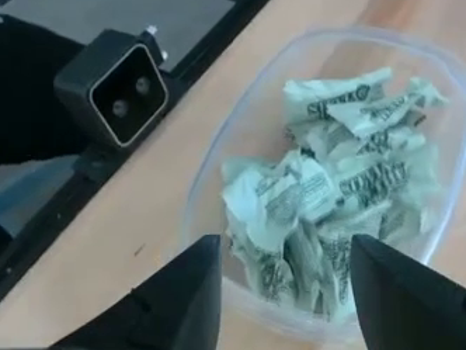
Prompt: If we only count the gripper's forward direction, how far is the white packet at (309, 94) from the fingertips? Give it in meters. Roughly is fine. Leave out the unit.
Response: 0.11

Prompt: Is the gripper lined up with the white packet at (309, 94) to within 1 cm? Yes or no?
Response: no

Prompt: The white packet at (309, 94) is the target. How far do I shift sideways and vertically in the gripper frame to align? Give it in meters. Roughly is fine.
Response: right: 0.01 / up: 0.02

